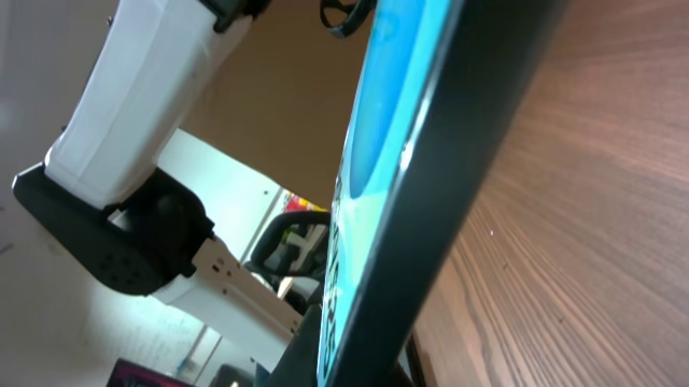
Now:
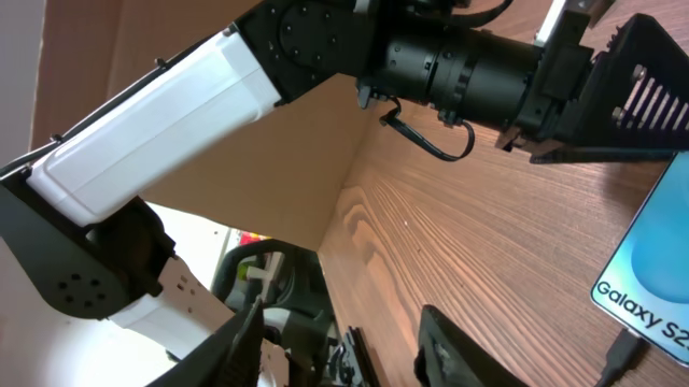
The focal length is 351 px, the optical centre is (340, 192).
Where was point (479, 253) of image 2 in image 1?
[592, 290]
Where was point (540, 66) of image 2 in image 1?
moved
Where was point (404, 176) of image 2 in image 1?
[497, 183]
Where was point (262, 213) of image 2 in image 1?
[327, 186]
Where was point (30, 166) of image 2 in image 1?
moved
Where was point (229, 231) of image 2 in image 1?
[279, 194]
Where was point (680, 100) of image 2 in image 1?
out of view
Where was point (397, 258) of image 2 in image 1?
[474, 268]
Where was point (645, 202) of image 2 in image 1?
out of view
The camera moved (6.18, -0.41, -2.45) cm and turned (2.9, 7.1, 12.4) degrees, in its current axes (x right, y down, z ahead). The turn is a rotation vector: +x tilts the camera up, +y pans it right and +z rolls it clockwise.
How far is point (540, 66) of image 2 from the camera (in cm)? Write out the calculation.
Same point in image 1: it moved, so can't triangulate
Depth by eye ≈ 18.0 cm
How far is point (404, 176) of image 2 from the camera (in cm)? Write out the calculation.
Same point in image 1: (497, 183)
Lens distortion: small
With the camera's turn undone = (497, 183) rotated by (-2.9, -7.1, -12.4) degrees = (444, 173)
Shift in x = 444 - 404 = 40 px
Pixels from centre = 444 - 340 = 104 px
Depth = (focal length * move right - pixels from centre * move ahead) / shift = (351 * 6.18 - 104 * (-2.45)) / 40 = (2169.18 - (-254.8)) / 40 = 2423.98 / 40 = 60.6 cm
